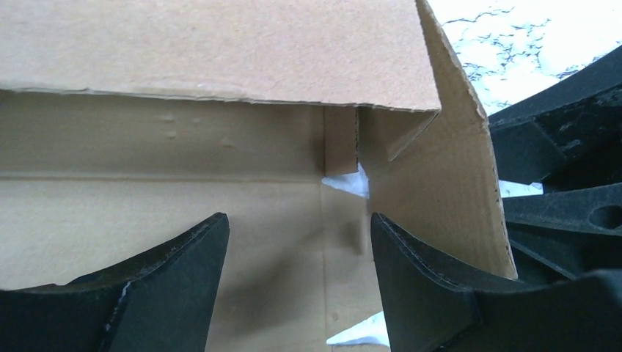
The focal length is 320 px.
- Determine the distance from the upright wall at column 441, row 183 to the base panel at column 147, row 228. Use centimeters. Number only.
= 13.5
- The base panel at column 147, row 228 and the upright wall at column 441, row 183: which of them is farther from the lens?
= base panel
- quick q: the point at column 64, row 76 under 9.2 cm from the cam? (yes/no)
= yes
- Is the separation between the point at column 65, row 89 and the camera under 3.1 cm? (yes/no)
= no
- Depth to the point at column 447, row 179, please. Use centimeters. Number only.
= 11.4
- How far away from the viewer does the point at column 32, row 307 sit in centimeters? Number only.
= 4.5
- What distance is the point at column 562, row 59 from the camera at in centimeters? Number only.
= 27.0
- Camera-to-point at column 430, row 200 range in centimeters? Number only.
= 12.4
